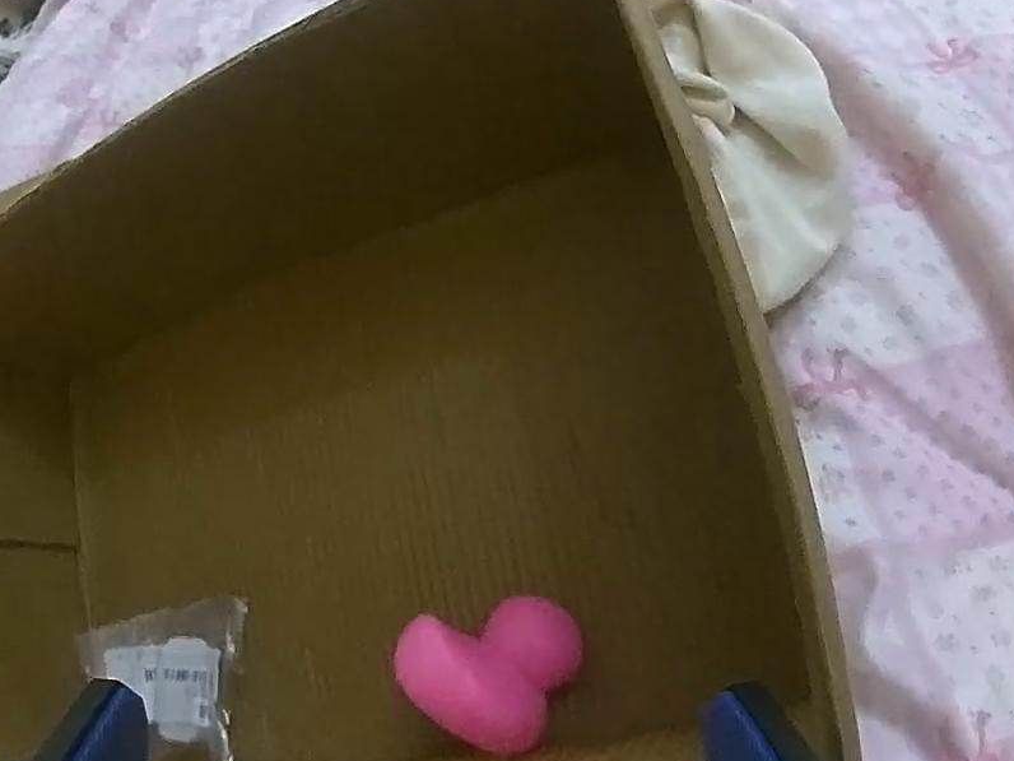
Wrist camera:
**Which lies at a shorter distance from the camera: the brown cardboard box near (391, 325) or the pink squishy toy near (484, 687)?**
the pink squishy toy

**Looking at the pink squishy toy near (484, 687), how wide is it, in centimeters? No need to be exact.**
4 cm

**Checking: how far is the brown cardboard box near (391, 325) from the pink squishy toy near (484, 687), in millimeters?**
127 mm

